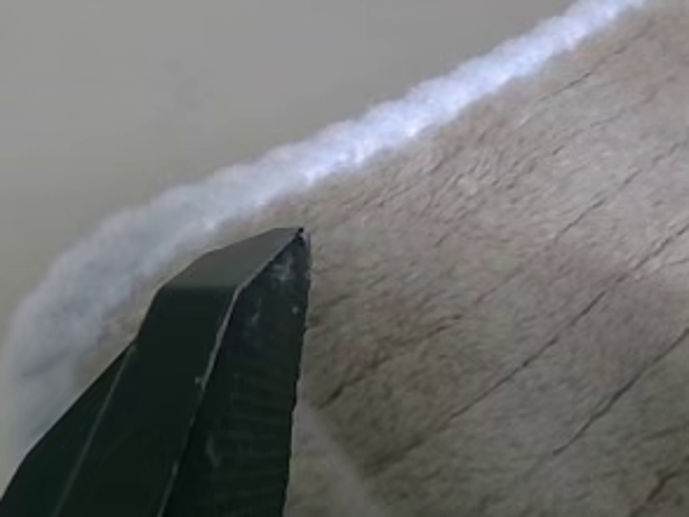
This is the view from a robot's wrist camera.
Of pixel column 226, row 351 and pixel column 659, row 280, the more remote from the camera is pixel column 659, row 280.
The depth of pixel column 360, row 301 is 122 mm.
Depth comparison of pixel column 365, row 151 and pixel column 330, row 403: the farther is pixel column 365, row 151.
